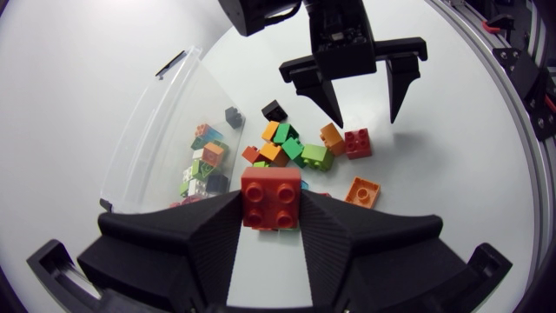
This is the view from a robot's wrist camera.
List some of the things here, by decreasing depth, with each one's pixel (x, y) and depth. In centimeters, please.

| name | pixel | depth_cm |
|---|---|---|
| black toy brick | [234, 117] | 36.6 |
| black toy brick | [273, 111] | 32.3 |
| black toy brick | [218, 183] | 30.7 |
| orange toy brick | [212, 154] | 30.4 |
| orange toy brick | [268, 133] | 29.9 |
| orange toy brick | [252, 154] | 29.6 |
| lime green toy brick | [207, 169] | 28.9 |
| lime green toy brick | [285, 131] | 28.3 |
| green toy brick | [198, 143] | 27.9 |
| orange toy brick | [273, 152] | 27.7 |
| green toy brick | [197, 164] | 27.3 |
| lime green toy brick | [293, 148] | 26.2 |
| lime green toy brick | [316, 156] | 23.5 |
| orange toy brick | [333, 140] | 23.3 |
| clear plastic bin | [153, 152] | 19.7 |
| orange toy brick | [362, 193] | 19.7 |
| orange toy brick | [271, 196] | 9.2 |

